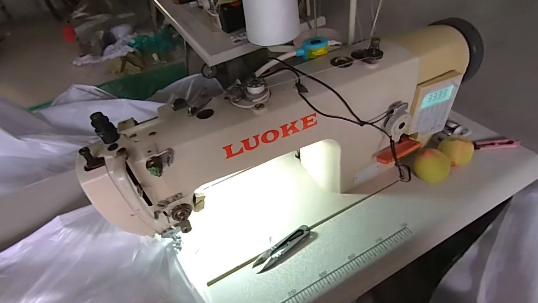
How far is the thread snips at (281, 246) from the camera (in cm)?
42.1
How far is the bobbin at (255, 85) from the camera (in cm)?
33.9
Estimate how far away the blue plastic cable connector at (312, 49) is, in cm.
42.5
